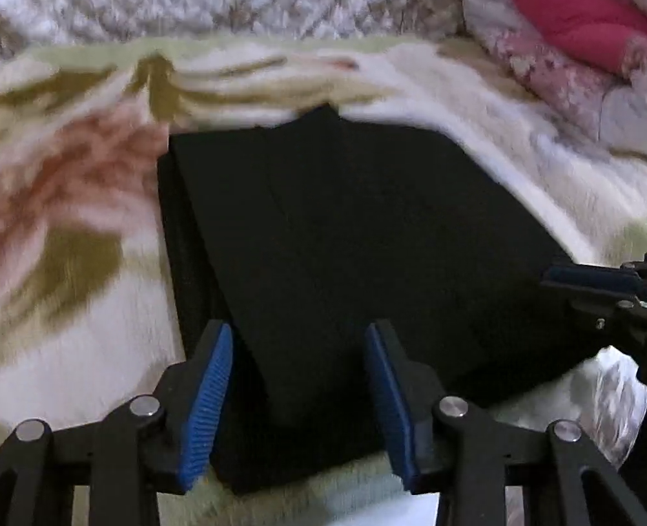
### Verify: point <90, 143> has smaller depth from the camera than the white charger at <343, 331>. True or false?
I don't see the white charger anywhere in the frame.

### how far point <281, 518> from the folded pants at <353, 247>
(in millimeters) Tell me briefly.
The distance is about 122 millimeters.

